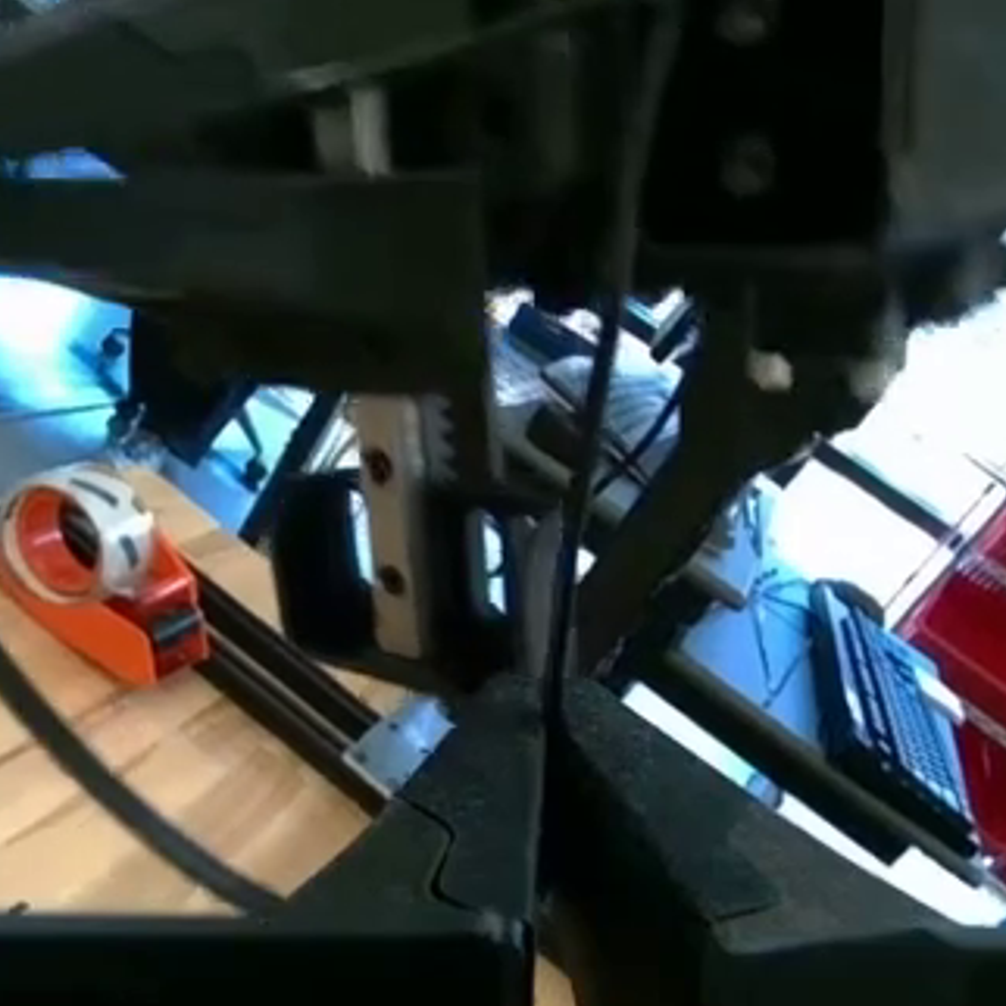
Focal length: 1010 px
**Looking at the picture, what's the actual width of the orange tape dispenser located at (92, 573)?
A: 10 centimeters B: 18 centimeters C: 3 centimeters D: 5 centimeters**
A

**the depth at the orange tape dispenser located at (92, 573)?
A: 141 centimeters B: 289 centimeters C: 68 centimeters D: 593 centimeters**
C

